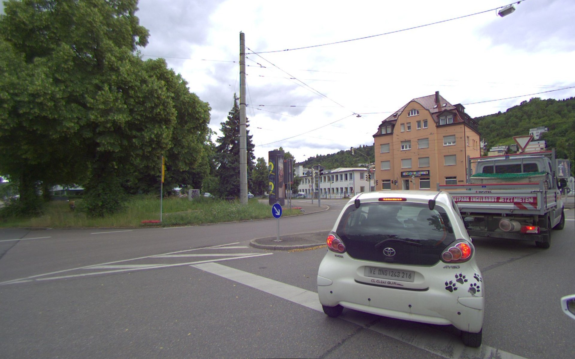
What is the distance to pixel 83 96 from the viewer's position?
49.9 feet

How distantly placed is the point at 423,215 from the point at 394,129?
182 feet

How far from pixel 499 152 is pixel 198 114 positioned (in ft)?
51.9

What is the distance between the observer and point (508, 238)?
7.86m

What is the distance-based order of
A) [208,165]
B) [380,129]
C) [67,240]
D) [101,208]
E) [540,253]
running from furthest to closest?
[380,129], [208,165], [101,208], [67,240], [540,253]

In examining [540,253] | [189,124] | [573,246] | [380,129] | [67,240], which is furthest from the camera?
[380,129]

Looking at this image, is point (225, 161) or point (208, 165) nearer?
point (225, 161)

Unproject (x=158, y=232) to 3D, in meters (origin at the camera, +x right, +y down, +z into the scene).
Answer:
(-4.90, 1.81, 11.02)

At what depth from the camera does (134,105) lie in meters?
15.1

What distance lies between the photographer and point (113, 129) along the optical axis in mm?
15630

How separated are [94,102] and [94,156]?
3.11 metres

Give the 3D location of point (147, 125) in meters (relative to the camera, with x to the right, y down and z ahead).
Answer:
(-7.46, -2.82, 15.45)

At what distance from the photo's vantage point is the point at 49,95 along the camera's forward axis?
13.2 metres

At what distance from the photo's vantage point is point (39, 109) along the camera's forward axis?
42.4ft

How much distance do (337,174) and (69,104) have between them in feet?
220

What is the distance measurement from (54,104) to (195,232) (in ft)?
30.6

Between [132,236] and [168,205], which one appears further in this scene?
[168,205]

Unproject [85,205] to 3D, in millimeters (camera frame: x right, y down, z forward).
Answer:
(-11175, 1262, 16138)

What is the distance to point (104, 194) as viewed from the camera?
16.2 metres

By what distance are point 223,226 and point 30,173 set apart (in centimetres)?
1909

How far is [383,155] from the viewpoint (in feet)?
185

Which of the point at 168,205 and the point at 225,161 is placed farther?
the point at 225,161

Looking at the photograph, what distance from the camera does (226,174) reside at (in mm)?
31182
